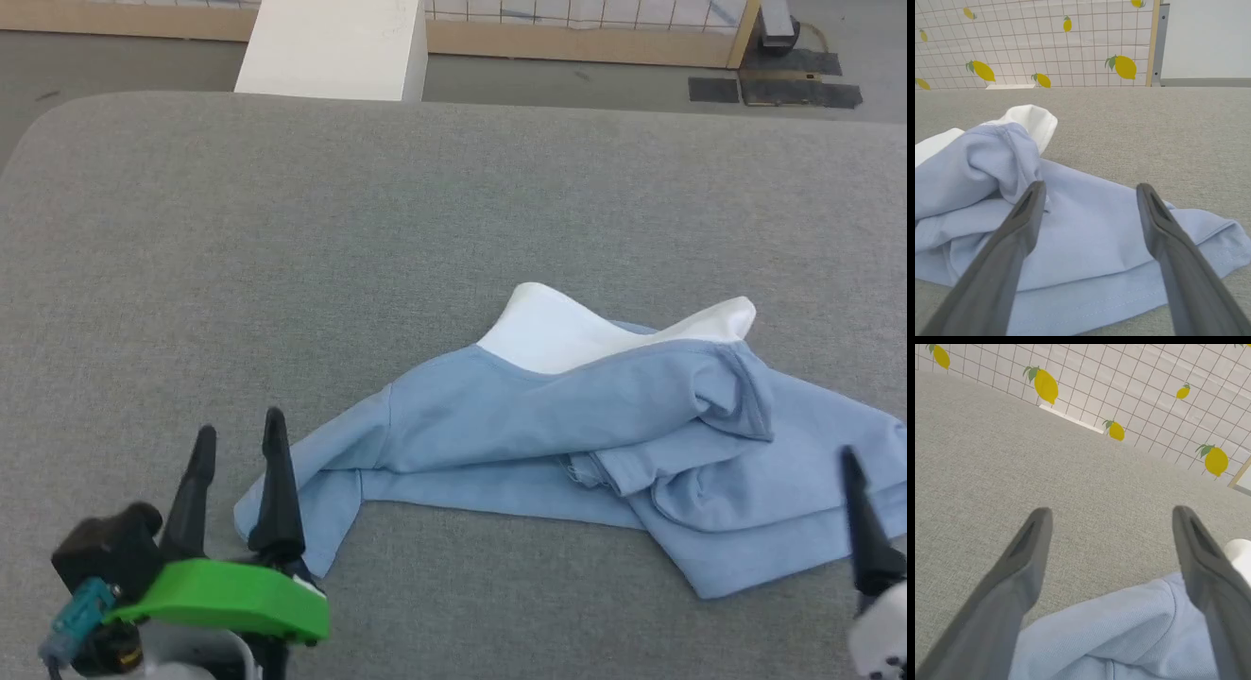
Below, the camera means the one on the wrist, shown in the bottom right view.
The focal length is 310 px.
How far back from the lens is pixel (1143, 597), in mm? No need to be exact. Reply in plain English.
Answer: Relative to the camera, pixel (1143, 597) sits at a depth of 189 millimetres.
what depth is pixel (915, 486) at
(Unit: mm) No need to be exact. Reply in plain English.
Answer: From the viewpoint of this photo, pixel (915, 486) is 263 millimetres away.
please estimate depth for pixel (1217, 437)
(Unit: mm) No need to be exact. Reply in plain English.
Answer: Along the camera's viewing axis, pixel (1217, 437) is 911 millimetres out.
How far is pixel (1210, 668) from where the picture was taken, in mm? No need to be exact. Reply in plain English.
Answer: The depth of pixel (1210, 668) is 204 millimetres.
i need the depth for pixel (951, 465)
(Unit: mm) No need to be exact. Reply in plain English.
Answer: The camera is separated from pixel (951, 465) by 294 millimetres.
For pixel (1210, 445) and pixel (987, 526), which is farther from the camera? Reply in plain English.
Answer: Between pixel (1210, 445) and pixel (987, 526), the greater distance from the camera belongs to pixel (1210, 445).
